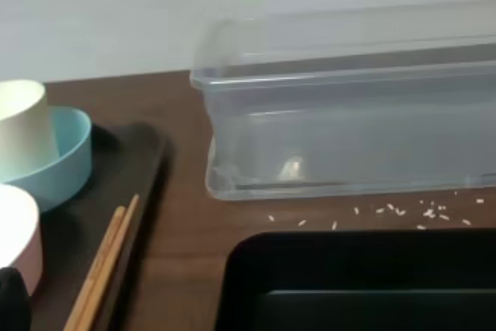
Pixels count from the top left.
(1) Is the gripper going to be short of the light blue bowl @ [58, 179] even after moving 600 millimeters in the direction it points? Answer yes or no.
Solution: No
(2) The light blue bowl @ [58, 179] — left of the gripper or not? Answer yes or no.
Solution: Yes
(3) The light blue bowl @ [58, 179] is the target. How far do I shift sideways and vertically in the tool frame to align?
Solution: 160 millimeters to the left and 123 millimeters down
